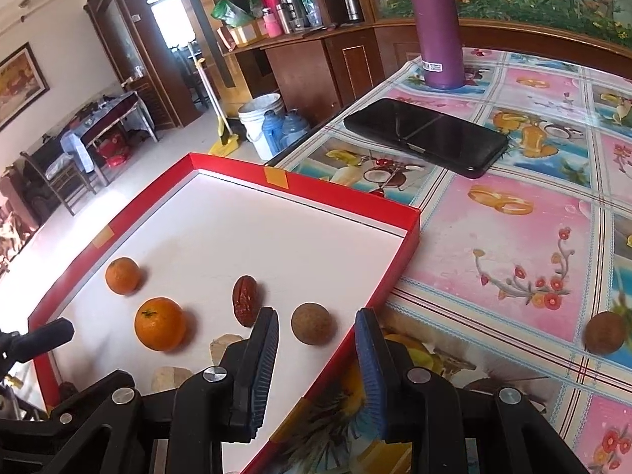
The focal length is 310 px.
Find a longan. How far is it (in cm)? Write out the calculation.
Pixel: (310, 323)
Endpoints: (303, 343), (323, 306)
Span in pixels = sqrt((323 - 303)^2 + (343 - 306)^2) = 42 px
Physical span ≈ 2.3 cm
Depth = focal length * physical span / span in pixels = 310 * 2.3 / 42 = 17.0 cm
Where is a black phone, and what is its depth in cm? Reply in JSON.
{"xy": [425, 136], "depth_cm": 27.2}
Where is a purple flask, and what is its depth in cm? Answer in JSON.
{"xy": [435, 17], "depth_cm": 30.8}
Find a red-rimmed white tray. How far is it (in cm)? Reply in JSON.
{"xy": [395, 263], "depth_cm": 16.2}
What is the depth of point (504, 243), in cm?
17.9
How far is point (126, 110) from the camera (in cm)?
286.9
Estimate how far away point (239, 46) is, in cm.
161.4
